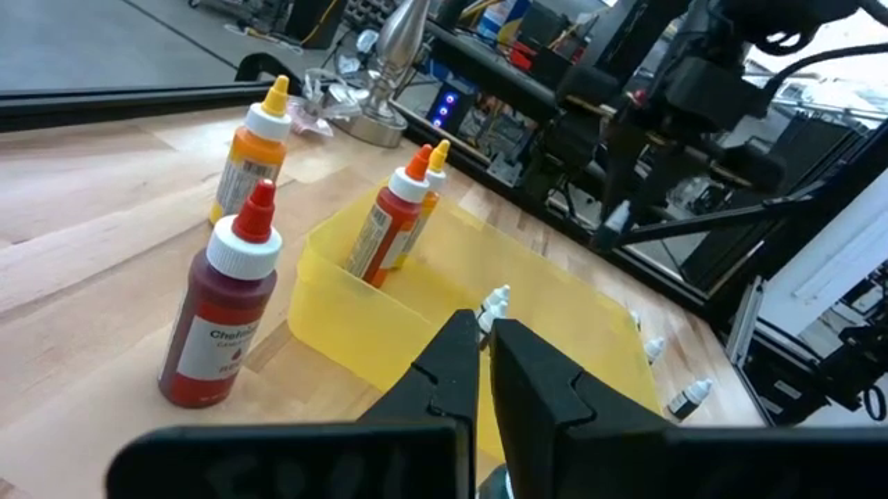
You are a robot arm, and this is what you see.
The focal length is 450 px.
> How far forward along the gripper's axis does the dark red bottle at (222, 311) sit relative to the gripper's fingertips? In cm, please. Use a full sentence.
In the pointing direction, the distance still to close between the jaws and the dark red bottle at (222, 311) is 7.6 cm.
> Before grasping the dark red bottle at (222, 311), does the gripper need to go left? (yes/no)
yes
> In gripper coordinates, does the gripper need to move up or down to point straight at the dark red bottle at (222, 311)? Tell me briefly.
The gripper should go down.
